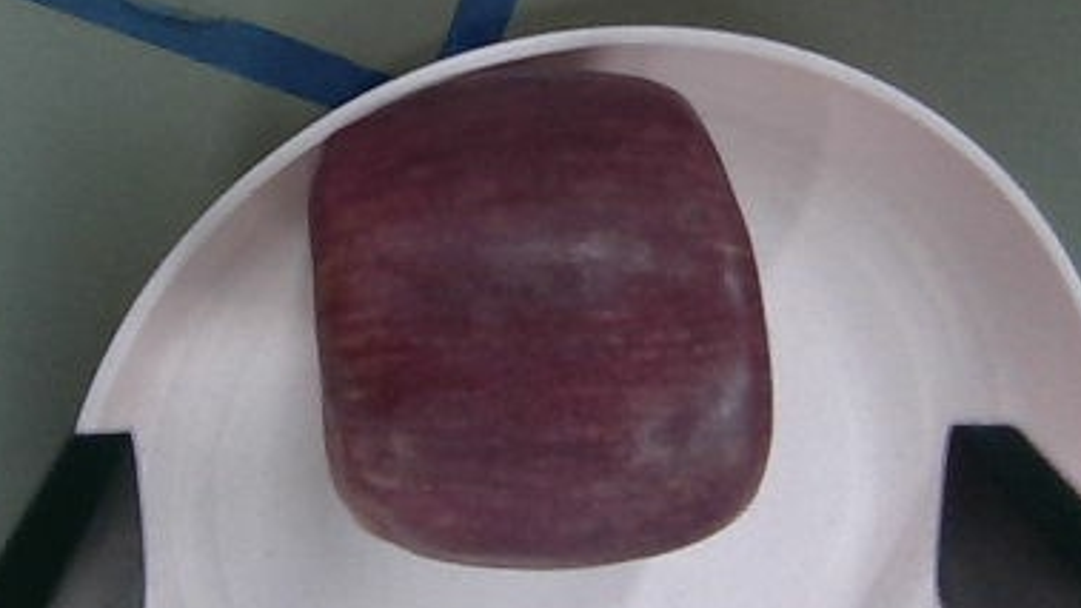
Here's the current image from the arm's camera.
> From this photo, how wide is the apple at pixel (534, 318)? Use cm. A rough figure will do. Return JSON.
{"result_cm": 6}
